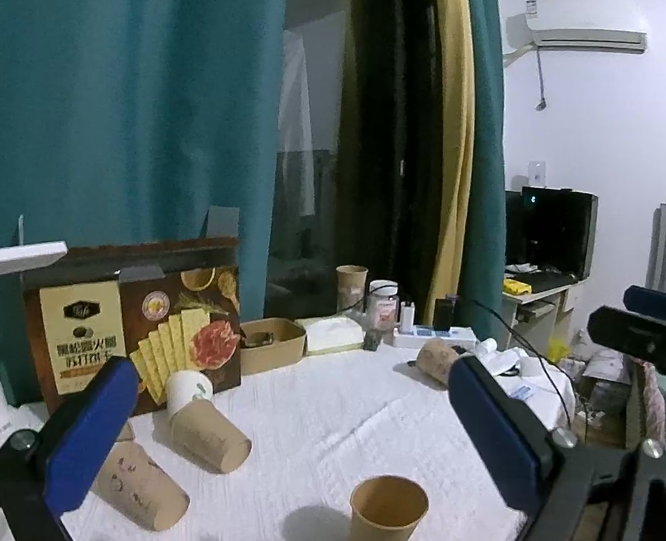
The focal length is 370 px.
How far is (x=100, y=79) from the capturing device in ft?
1.394

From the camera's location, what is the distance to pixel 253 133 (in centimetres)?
60.3

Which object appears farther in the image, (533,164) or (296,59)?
(533,164)

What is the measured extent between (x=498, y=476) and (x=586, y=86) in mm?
2490

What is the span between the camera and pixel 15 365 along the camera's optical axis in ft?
1.379

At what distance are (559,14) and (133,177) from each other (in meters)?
2.471

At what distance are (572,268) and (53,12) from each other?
85.45 inches

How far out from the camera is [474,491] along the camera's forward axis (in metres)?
0.379

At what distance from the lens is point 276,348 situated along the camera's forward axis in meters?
0.674

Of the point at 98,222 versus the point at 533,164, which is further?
the point at 533,164

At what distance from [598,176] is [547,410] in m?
1.835

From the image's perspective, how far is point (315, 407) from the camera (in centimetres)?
56.9

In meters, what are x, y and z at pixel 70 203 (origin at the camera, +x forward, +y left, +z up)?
(0.448, 0.390, 0.097)

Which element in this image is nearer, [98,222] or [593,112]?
[98,222]

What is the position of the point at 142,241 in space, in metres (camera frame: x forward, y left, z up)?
(0.589, 0.333, 0.049)

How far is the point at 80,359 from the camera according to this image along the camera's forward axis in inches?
15.73

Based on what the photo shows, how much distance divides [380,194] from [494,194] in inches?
16.89

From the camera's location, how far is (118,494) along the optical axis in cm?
28.0

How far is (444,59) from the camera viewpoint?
3.607 ft

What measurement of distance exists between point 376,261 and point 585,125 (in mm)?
1620

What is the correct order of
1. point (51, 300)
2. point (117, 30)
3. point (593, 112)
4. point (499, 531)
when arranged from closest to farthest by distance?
point (499, 531) → point (51, 300) → point (117, 30) → point (593, 112)

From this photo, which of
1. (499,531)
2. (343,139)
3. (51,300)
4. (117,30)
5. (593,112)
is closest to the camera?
(499,531)

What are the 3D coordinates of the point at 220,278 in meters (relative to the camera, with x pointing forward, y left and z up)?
(0.549, 0.171, -0.014)
